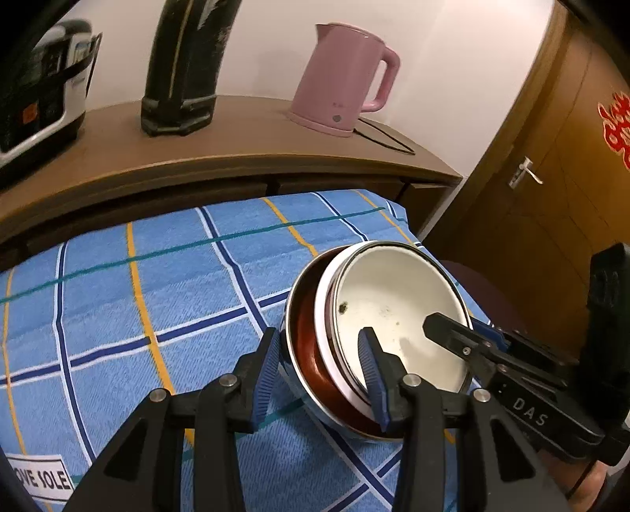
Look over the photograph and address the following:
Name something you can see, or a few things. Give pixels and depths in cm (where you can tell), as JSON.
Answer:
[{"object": "wooden door", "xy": [551, 158]}, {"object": "blue checked cloth", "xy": [158, 307], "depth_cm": 14.6}, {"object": "white enamel bowl", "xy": [398, 315], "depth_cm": 16.9}]

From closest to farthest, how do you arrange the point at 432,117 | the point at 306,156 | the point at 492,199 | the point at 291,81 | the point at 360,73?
the point at 306,156 → the point at 360,73 → the point at 291,81 → the point at 432,117 → the point at 492,199

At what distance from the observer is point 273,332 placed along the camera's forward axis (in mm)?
110

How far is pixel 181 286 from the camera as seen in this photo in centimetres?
16.4

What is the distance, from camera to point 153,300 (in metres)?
0.147

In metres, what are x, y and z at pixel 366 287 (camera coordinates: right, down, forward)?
(0.033, 0.011, 0.161)

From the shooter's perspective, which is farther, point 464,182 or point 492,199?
point 492,199

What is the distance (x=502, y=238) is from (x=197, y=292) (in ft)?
3.467

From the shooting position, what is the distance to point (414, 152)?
0.566 meters

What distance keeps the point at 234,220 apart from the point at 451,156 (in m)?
0.810

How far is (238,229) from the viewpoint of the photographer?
22.5 cm

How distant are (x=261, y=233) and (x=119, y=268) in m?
0.140

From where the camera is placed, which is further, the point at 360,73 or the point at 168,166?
the point at 360,73

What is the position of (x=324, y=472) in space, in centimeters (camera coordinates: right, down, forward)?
(0.4, 12.7, 11.5)

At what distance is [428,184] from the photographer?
22.70 inches

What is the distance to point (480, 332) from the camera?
0.142m

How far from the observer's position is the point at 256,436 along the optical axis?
0.120 metres

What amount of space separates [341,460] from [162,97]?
15.32 inches
